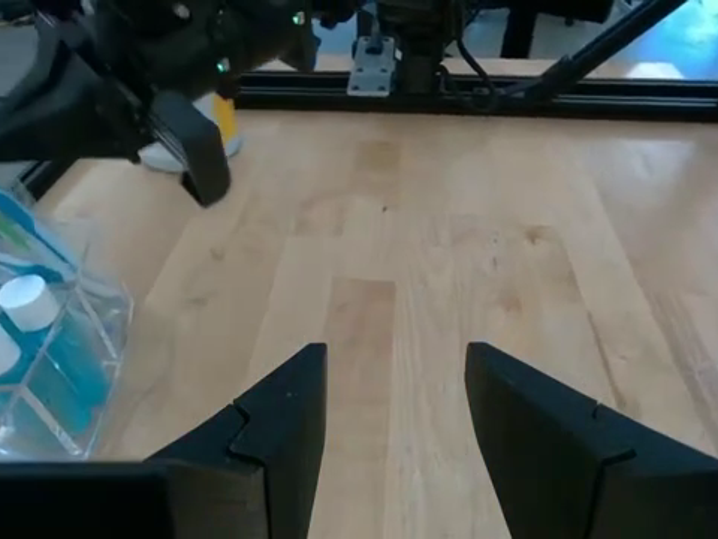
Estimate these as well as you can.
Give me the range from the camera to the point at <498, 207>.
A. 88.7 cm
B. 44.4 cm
B.
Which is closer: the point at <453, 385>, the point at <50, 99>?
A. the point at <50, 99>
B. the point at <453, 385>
A.
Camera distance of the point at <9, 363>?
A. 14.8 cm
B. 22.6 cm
B.
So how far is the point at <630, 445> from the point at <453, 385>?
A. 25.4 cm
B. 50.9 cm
A.
